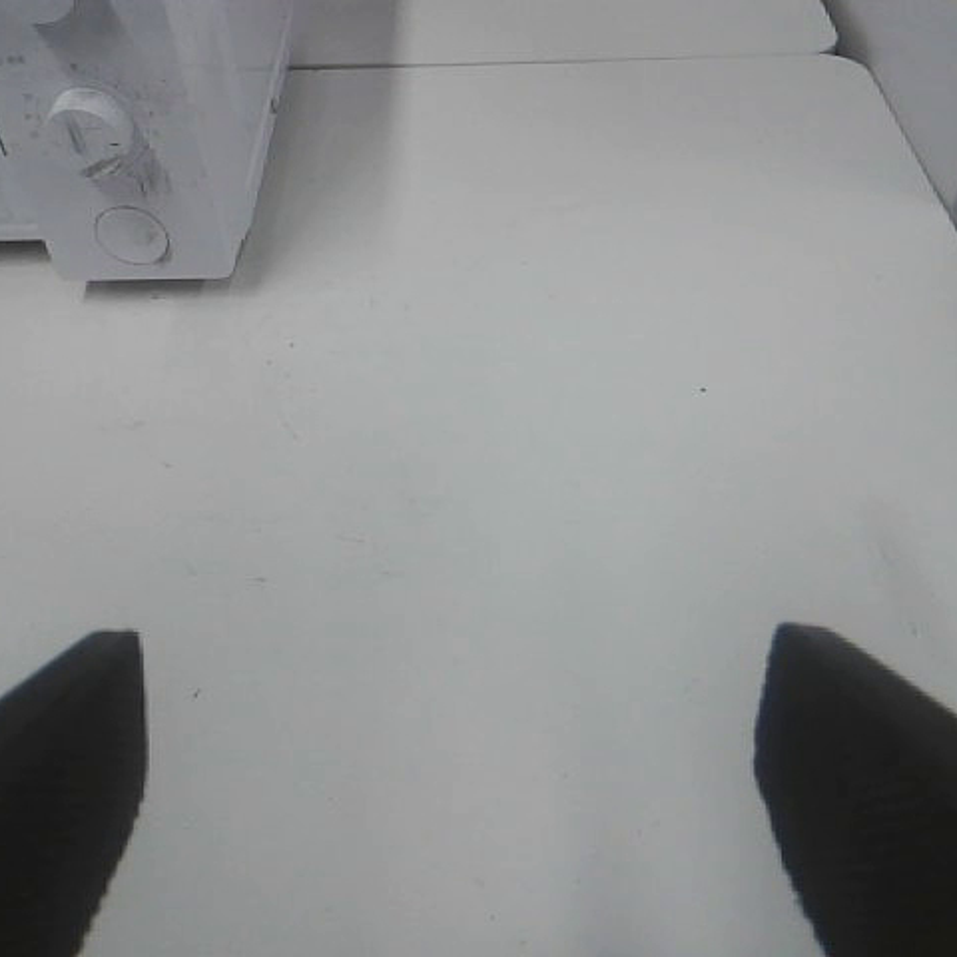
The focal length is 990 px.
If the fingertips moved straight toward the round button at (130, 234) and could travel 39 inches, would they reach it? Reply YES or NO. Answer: YES
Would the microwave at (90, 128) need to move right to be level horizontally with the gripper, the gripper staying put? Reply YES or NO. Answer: YES
